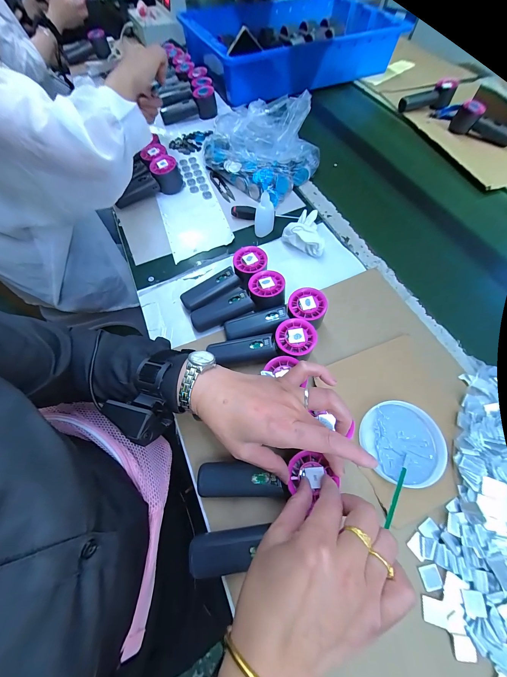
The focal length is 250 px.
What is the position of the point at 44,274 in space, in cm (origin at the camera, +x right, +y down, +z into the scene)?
(-47.2, -14.4, 57.5)

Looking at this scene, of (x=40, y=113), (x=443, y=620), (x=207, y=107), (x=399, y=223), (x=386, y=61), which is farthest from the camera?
(x=386, y=61)

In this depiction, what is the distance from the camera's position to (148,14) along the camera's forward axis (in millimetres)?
942

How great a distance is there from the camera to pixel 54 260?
1.874 feet

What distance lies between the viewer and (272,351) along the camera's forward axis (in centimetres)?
36.4

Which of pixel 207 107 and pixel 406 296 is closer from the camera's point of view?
pixel 406 296

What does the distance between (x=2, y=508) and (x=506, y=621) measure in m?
0.456

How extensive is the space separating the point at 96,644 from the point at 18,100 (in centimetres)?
57.8

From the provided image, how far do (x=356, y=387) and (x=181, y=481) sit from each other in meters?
0.312

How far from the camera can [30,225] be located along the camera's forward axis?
51.7cm

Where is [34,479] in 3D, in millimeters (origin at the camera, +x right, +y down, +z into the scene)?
(-139, 89, 161)

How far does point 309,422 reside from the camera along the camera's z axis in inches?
9.29

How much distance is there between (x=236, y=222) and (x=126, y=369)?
15.52 inches

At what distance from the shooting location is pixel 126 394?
28.0 cm

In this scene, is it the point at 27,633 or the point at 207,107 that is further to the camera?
the point at 207,107

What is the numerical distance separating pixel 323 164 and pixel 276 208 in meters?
0.233

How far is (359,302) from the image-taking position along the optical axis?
420mm

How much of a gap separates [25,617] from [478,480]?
42.0 centimetres

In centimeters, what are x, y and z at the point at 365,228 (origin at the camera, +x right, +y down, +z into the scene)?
(28.5, -28.1, 64.8)

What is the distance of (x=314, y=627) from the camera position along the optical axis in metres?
0.166

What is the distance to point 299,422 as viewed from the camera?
231mm

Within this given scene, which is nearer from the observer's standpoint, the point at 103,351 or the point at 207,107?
the point at 103,351

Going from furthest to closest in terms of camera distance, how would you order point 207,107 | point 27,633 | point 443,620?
point 207,107 > point 443,620 > point 27,633
